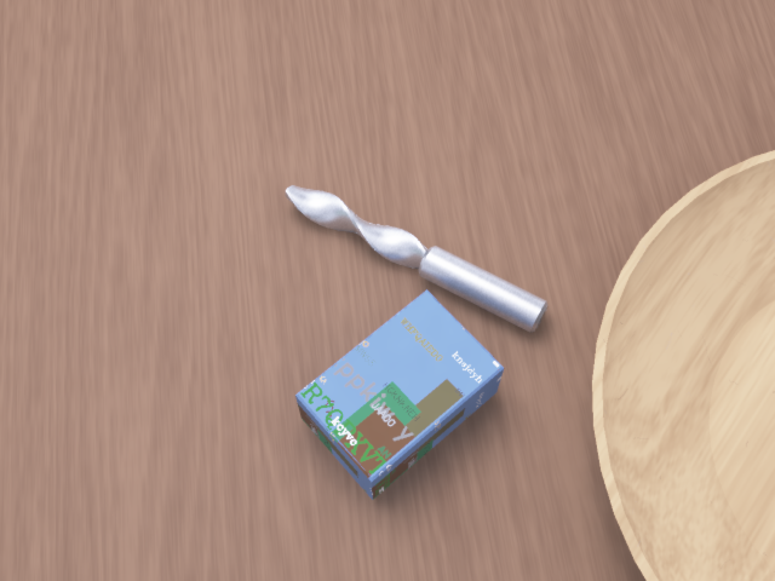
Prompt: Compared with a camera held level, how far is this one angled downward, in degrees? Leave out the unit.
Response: 64

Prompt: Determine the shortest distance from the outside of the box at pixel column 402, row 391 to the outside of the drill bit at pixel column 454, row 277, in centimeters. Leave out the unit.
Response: 1.2

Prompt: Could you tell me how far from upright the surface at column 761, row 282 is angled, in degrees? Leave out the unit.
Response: 66

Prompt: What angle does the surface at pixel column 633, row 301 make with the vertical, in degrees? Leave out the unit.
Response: 51

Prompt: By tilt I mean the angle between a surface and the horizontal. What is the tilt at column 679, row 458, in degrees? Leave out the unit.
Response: 25

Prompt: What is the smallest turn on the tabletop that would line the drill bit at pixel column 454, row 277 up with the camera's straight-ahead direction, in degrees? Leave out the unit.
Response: 60

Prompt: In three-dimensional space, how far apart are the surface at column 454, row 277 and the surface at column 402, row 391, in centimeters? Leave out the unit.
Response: 5.2

